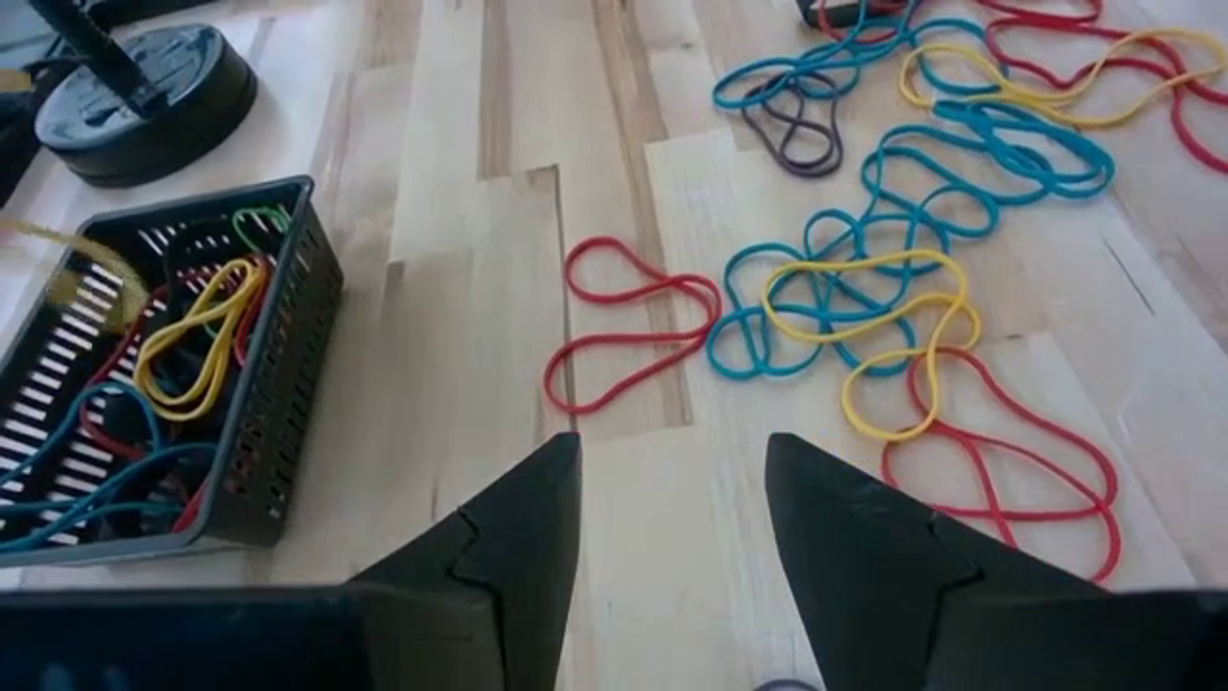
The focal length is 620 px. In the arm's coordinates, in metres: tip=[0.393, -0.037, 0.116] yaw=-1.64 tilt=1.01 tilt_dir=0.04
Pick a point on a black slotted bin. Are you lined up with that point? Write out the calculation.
Black slotted bin: pixel (62, 348)
Going straight down, the gripper lands at: (711, 615)
Gap right in the image ≈ -0.250 m
Gap up in the image ≈ 0.100 m
Image right, in the arm's axes = (cos(yaw), sin(yaw)) = (cos(-1.64), sin(-1.64)) = (-0.069, -0.998)
Image up, in the arm's axes = (-sin(yaw), cos(yaw)) = (0.998, -0.069)
Move = gap right * image right + gap up * image up = -0.250 * (-0.069, -0.998) + 0.100 * (0.998, -0.069) = (0.117, 0.243) m
Goal = tip + move = (0.393, -0.037) + (0.117, 0.243) = (0.510, 0.206) m
Distance to move = sqrt(0.117^2 + 0.243^2) = 0.270 m
Lined up (within 0.02 m)? 0.270 >= 0.02, so no
